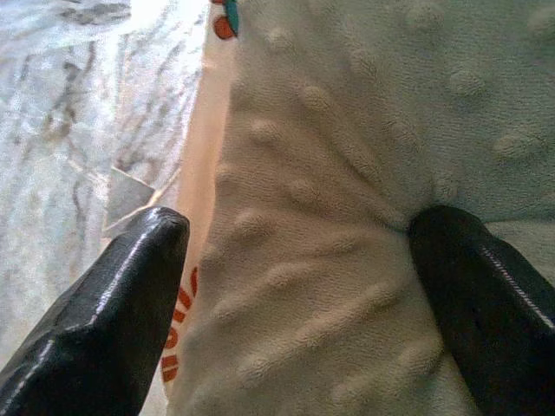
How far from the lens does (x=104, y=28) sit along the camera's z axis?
2.474 ft

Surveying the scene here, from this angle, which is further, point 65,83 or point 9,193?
point 65,83

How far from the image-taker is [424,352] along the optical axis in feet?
0.26

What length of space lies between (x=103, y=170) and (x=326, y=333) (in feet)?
1.97

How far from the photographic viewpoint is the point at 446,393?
0.252 ft

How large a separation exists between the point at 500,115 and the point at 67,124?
2.409ft

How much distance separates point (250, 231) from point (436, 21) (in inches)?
2.66

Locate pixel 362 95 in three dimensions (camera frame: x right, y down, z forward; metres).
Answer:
(0.021, -0.030, 0.093)

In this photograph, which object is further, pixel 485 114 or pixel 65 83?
pixel 65 83

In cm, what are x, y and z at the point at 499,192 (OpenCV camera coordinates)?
(5.5, -0.4, 8.9)

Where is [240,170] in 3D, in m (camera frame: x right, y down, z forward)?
(-0.011, -0.011, 0.098)

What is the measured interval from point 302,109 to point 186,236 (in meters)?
0.05

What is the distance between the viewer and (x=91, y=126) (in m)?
0.64

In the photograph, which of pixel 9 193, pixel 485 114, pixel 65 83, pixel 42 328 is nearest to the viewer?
pixel 42 328

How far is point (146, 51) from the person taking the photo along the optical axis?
70.0 cm

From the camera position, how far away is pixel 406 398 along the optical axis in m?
0.08

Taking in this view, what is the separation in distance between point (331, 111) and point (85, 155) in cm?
62.7

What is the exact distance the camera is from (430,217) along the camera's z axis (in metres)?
0.09

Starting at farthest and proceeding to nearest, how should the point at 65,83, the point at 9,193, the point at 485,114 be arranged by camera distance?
the point at 65,83
the point at 9,193
the point at 485,114

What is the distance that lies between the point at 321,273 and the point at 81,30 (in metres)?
0.90

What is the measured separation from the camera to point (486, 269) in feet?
0.23

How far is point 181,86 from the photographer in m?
0.65
